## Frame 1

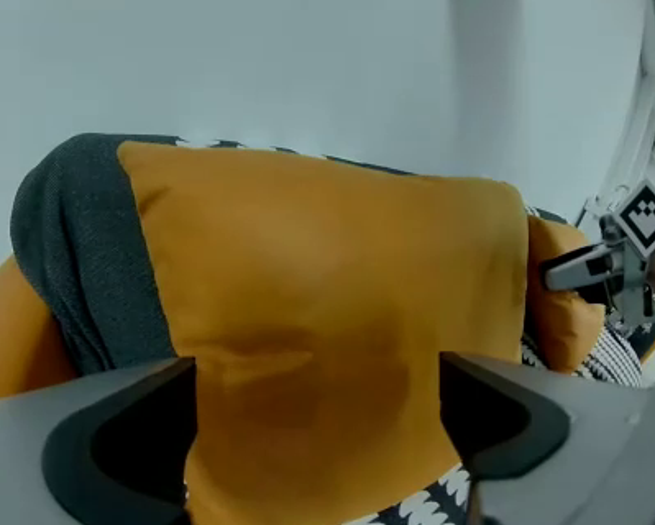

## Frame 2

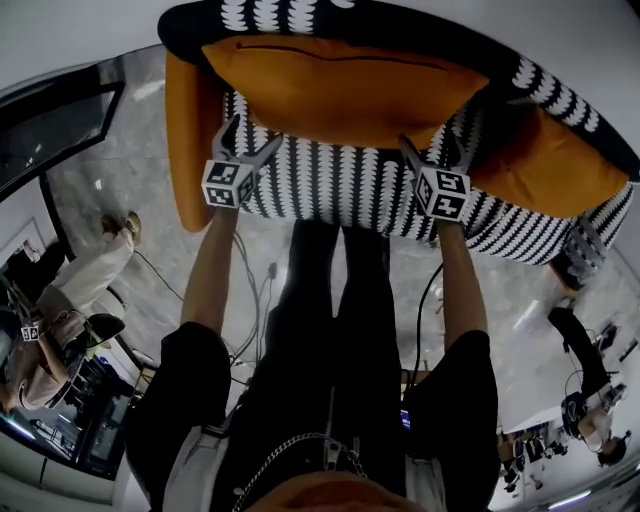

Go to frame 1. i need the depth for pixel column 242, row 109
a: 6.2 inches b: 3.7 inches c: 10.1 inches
c
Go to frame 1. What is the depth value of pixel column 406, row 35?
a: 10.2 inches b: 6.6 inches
a
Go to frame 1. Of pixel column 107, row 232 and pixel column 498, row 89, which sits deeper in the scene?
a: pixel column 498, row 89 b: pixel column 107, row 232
a
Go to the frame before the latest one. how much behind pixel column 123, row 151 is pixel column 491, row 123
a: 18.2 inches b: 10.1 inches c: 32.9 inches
b
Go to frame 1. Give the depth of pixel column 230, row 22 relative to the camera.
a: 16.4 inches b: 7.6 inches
b
